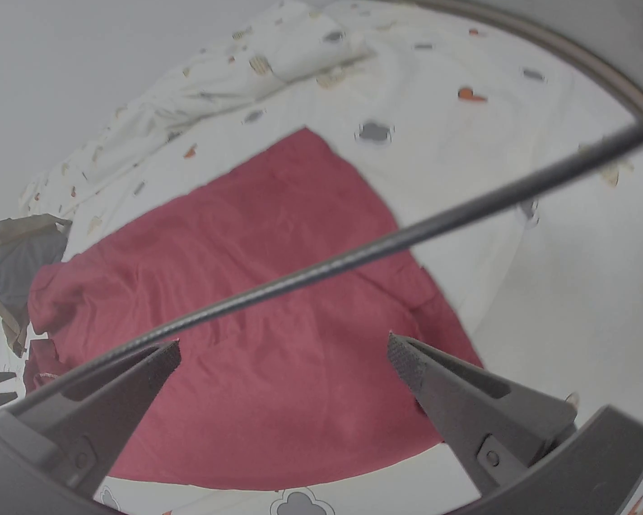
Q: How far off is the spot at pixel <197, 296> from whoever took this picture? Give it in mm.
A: 217 mm.
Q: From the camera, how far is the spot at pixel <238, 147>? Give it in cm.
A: 31.9 cm.
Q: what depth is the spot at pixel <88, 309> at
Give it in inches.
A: 10.1 in.
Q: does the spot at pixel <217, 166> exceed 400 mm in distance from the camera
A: No.
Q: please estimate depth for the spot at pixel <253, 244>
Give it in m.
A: 0.221 m.
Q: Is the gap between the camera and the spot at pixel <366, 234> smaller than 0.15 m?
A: No.
